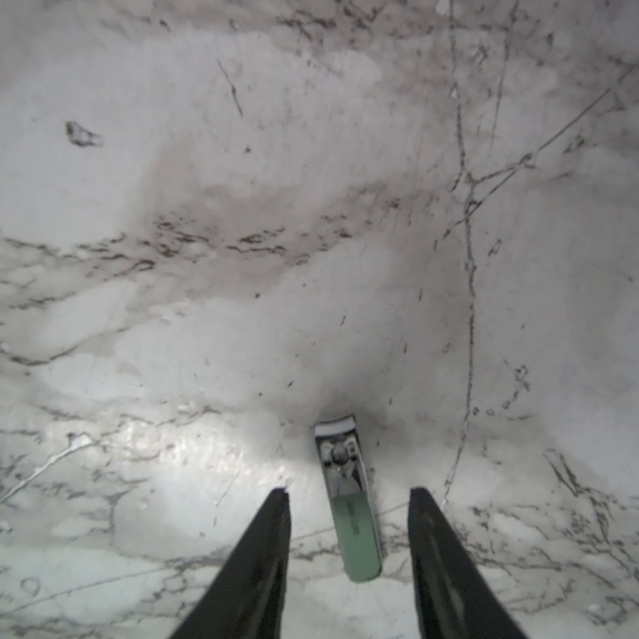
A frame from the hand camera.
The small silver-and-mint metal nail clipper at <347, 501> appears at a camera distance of 11 cm.
